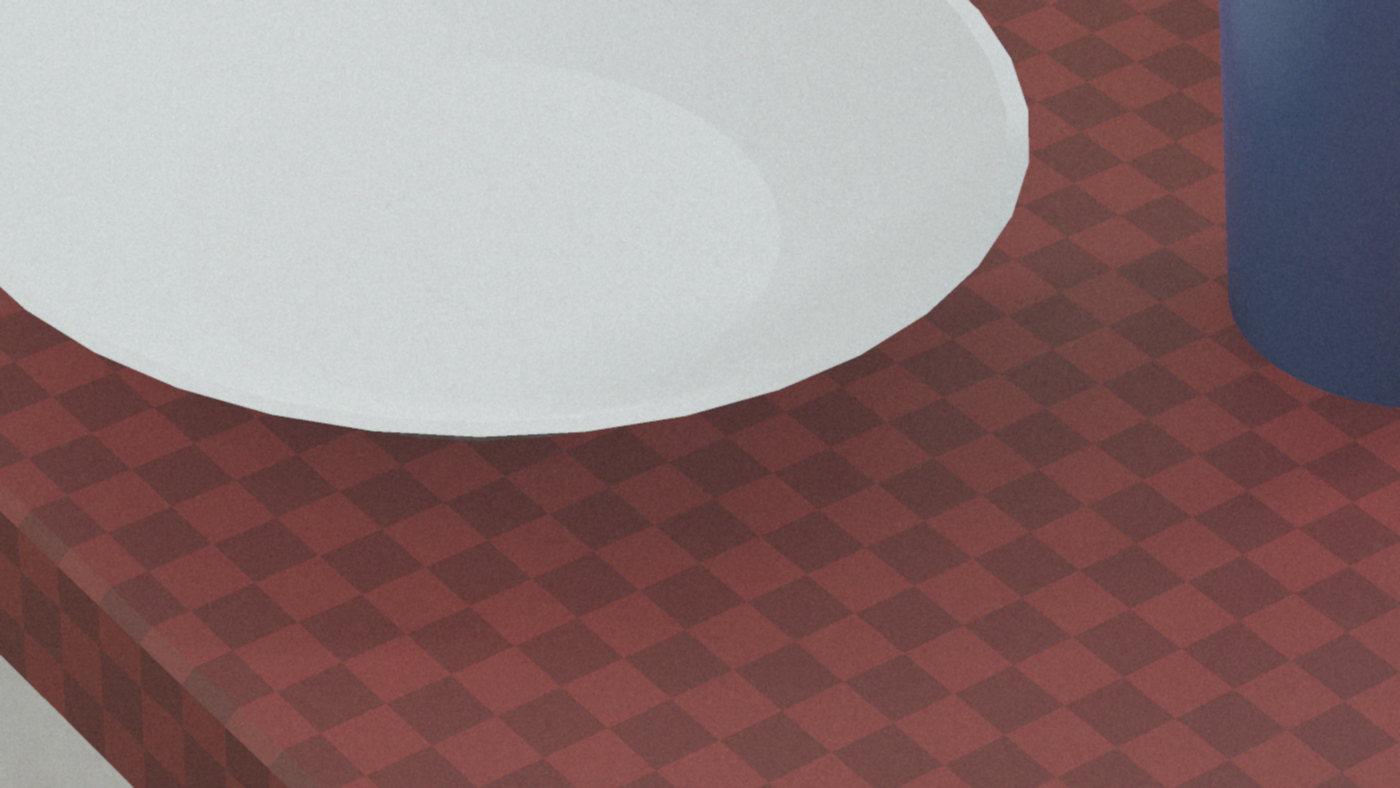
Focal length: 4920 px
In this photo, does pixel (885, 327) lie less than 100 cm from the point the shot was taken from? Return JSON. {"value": true}
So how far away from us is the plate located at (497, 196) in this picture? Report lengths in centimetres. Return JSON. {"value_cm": 70.0}
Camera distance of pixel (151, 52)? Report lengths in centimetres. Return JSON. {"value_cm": 71.3}
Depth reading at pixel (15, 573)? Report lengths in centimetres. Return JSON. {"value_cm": 65.0}
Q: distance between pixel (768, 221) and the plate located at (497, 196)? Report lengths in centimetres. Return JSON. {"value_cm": 3.9}
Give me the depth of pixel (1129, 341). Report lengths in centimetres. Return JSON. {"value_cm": 68.3}
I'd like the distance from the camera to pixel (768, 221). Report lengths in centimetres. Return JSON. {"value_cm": 69.7}
